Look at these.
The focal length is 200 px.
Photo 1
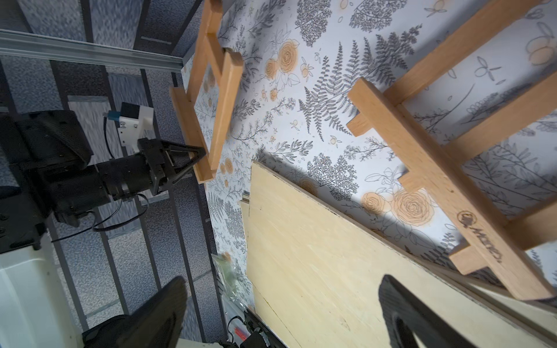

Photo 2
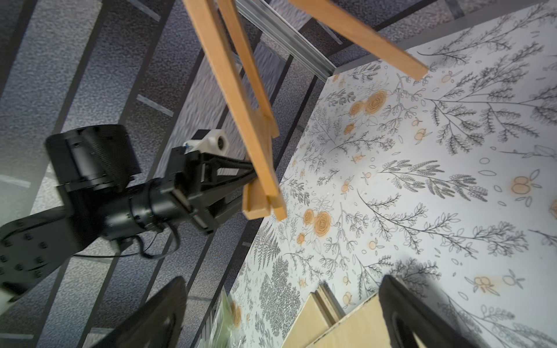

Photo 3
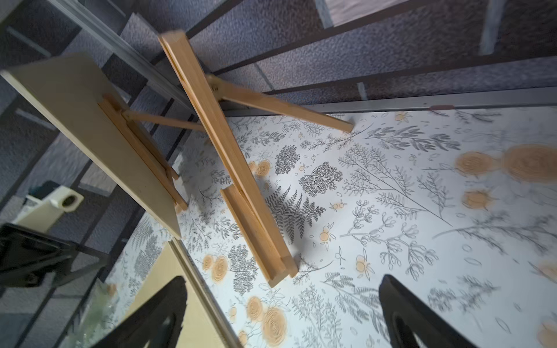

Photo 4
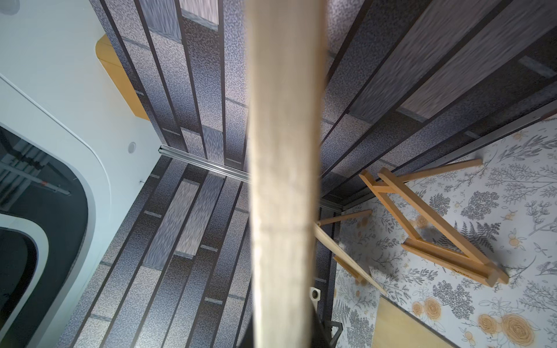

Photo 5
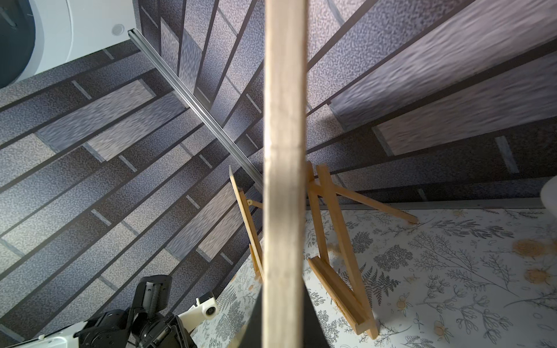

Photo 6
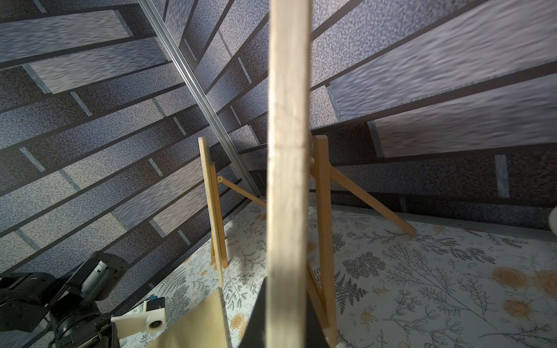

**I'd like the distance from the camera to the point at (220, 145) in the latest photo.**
863 mm

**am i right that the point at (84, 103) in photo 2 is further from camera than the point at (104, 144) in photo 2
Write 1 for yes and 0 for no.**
1

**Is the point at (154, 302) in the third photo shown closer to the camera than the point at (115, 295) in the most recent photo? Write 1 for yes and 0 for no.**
1

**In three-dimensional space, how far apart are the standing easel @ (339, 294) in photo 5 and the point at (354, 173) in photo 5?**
306 mm

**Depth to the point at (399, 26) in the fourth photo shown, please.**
344 mm

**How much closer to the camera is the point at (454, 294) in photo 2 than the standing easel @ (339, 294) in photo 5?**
196 mm

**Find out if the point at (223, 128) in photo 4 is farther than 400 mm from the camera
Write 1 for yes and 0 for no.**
1

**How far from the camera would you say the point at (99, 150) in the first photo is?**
537 mm

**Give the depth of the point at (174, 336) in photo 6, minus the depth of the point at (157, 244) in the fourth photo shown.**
-344 mm

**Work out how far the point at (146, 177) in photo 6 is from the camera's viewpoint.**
695 mm

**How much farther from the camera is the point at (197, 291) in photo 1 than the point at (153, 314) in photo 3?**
656 mm

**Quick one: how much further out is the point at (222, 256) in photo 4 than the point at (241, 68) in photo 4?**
351 mm

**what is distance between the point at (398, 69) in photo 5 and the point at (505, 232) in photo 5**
293 mm

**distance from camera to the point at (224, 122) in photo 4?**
669 mm

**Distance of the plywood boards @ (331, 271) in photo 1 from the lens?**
294 mm

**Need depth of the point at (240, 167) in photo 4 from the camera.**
926 mm

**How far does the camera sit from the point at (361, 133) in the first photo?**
224 mm

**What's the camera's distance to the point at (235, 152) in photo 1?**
469 mm

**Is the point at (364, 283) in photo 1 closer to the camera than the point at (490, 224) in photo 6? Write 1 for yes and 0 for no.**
1

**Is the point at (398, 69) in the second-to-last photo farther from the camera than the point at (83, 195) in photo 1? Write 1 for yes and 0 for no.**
1

